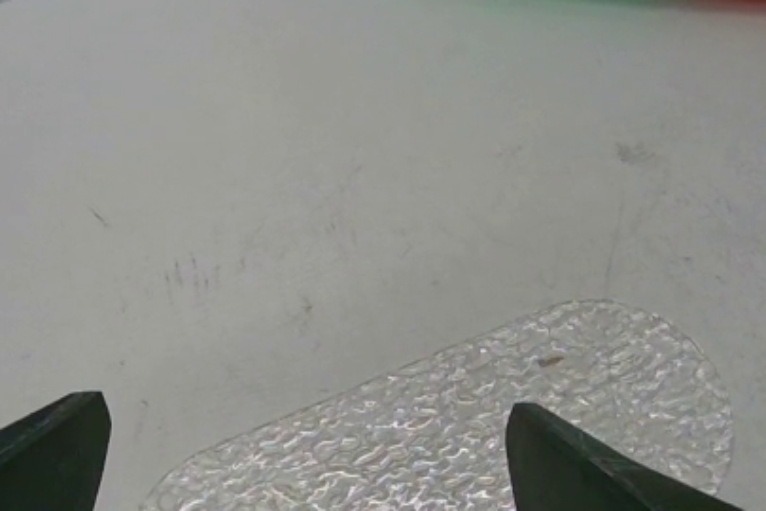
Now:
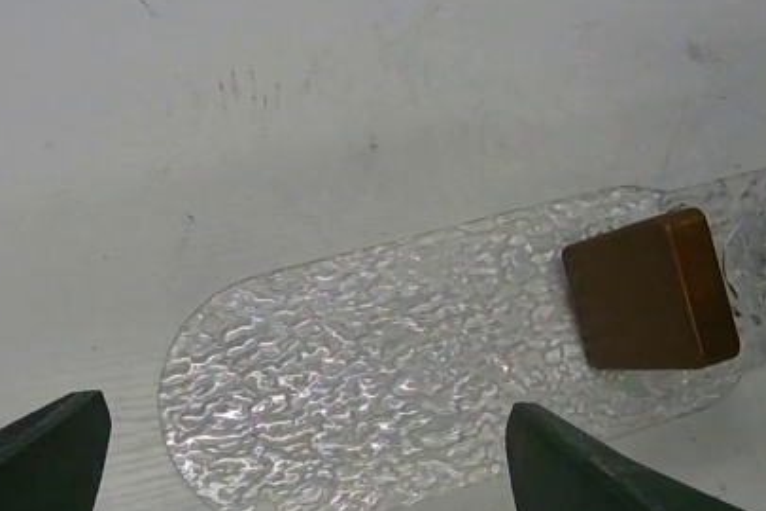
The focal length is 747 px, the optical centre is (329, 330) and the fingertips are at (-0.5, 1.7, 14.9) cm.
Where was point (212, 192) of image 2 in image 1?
[163, 376]
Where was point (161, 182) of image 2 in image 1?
[119, 374]
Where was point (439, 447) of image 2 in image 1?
out of view
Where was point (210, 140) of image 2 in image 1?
[159, 329]
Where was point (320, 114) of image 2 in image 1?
[257, 287]
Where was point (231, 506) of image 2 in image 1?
out of view
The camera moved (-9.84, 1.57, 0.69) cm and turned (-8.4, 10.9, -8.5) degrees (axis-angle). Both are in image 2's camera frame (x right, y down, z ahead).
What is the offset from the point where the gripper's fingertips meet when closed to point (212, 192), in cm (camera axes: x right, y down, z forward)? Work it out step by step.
In image 1: (163, 376)
Lens distortion: small
Without the rotation = (163, 376) rotated by (8.4, -10.9, 8.5) degrees = (7, 228)
Shift in x = 7 − 212 = -205 px
Pixels from centre = 7 − 329 = -322 px
Depth = (focal length × move right − pixels from centre × move ahead) / shift = (747 × (-9.84) − (-322) × 0.69) / (-205) = (-7350.48 − (-222.18)) / (-205) = -7128.3 / (-205) = 34.8 cm
Right of the camera = (x − centre x) × depth / focal length = (212 − 329) × 34.8 / 747 = -5.5 cm
Down from the camera = (y − centre y) × depth / focal length = (192 − 330) × 34.8 / 747 = -6.4 cm
Offset = (right, down, depth) − fingertips = (-5.5, -6.4, 34.8) − (-0.5, 1.7, 14.9) = (-5.0, -8.1, 19.9) cm
Would the fingertips close on that exact spot? no
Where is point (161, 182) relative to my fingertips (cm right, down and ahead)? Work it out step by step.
In image 1: (119, 374)
Lens distortion: small
Without the rotation = (119, 374) rotated by (8.4, -10.9, 8.5) degrees = (-43, 218)
Shift in x = -43 − 161 = -204 px
Pixels from centre = -43 − 329 = -372 px
Depth = (focal length × move right − pixels from centre × move ahead) / shift = (747 × (-9.84) − (-372) × 0.69) / (-204) = (-7350.48 − (-256.68)) / (-204) = -7093.8 / (-204) = 34.8 cm
Right of the camera = (x − centre x) × depth / focal length = (161 − 329) × 34.8 / 747 = -7.8 cm
Down from the camera = (y − centre y) × depth / focal length = (182 − 330) × 34.8 / 747 = -6.9 cm
Offset = (right, down, depth) − fingertips = (-7.8, -6.9, 34.8) − (-0.5, 1.7, 14.9) = (-7.3, -8.6, 19.9) cm
Would the fingertips close on that exact spot? no
